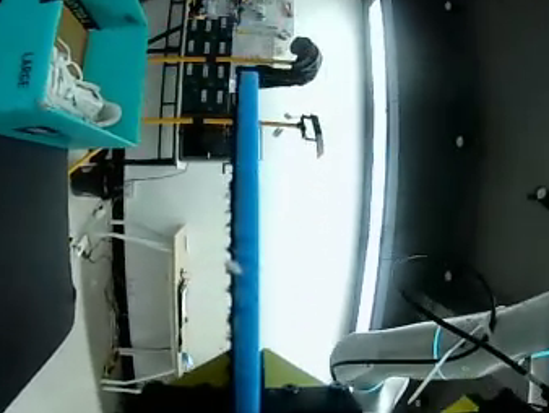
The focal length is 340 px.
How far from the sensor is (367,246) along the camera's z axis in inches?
124.28

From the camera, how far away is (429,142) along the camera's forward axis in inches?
124.19

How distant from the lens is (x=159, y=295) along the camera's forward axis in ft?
10.644

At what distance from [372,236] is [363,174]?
2.181ft

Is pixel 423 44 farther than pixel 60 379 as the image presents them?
Yes

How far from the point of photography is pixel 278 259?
3297 mm

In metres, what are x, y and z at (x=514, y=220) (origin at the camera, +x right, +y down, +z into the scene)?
(2.009, 0.083, 2.349)

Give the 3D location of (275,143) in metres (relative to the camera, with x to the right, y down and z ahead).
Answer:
(0.012, -0.595, 3.214)

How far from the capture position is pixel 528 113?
2.156 meters

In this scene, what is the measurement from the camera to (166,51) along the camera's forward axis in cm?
289.3

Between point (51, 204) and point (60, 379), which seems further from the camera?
point (60, 379)

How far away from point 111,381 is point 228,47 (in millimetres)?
3113

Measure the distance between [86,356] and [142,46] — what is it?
2.559 m

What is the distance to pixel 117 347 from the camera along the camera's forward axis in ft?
9.996

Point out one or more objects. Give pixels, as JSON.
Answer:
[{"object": "insole", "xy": [246, 221]}]

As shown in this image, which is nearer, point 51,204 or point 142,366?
point 51,204

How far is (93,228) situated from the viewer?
2558mm

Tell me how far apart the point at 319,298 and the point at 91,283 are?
2.196 meters
